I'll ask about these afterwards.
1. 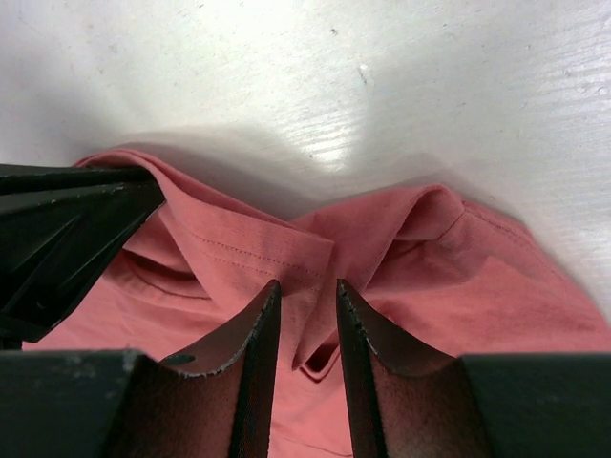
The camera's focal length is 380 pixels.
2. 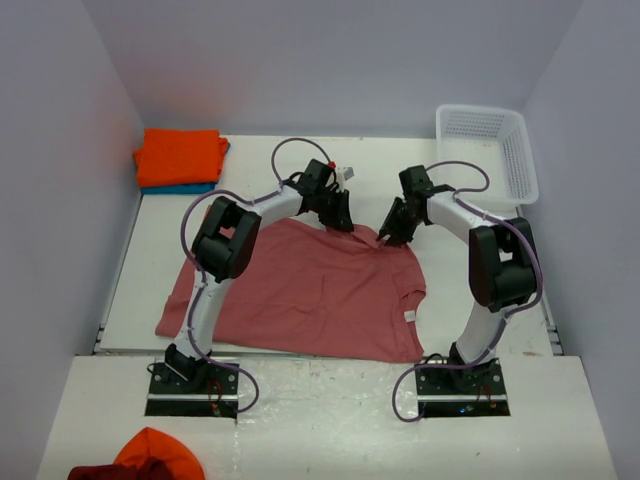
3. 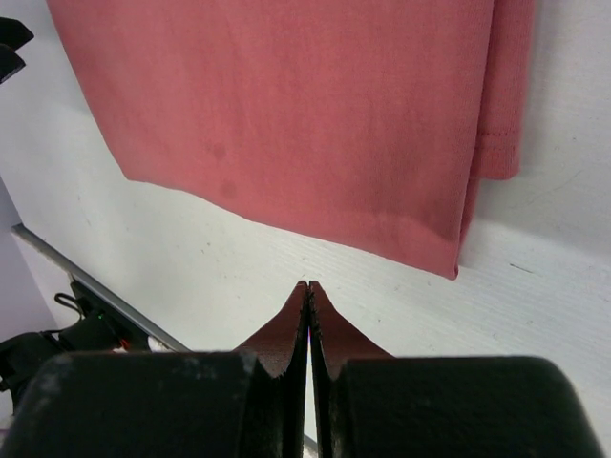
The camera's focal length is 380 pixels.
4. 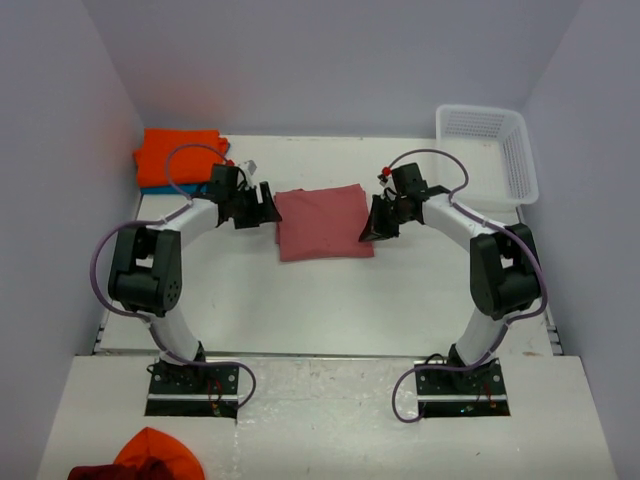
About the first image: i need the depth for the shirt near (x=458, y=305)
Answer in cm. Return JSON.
{"value_cm": 16.4}
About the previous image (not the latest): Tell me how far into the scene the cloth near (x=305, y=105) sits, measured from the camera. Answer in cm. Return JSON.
{"value_cm": 16.8}
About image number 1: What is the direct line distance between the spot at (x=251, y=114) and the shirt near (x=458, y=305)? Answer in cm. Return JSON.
{"value_cm": 11.9}
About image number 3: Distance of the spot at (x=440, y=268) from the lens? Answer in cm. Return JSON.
{"value_cm": 17.4}
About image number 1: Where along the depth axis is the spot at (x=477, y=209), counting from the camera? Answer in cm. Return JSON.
{"value_cm": 13.1}
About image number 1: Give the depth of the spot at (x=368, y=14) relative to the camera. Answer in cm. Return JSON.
{"value_cm": 11.3}
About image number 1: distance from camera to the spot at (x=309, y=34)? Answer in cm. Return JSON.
{"value_cm": 12.2}
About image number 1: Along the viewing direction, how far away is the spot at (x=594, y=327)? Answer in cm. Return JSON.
{"value_cm": 14.4}
